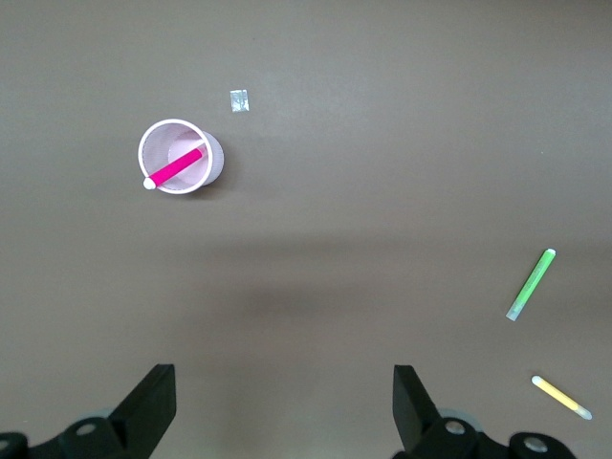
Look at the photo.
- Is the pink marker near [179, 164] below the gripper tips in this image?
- no
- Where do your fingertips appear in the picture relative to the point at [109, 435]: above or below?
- above
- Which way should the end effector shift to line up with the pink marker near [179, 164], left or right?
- left
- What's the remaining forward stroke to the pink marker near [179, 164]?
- 0.330 m
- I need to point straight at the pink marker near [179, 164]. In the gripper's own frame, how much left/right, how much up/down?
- 0.160 m to the left and 0.123 m up
